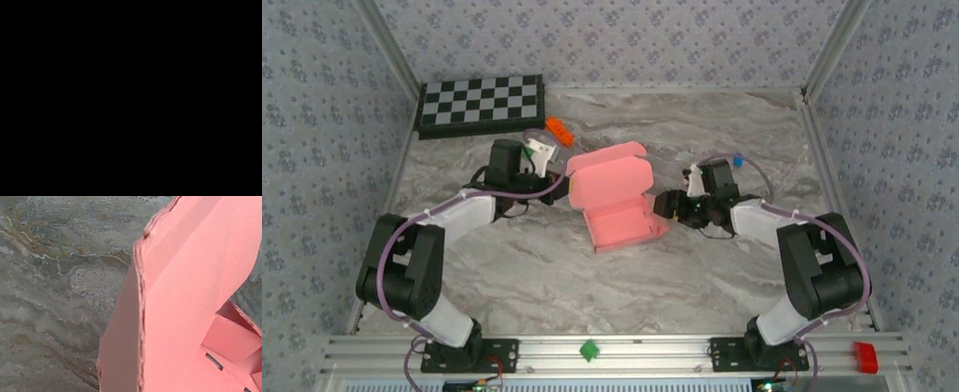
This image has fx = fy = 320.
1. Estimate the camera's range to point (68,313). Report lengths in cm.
22.6
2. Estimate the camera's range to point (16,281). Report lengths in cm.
21.5
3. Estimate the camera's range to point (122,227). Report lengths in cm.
30.0
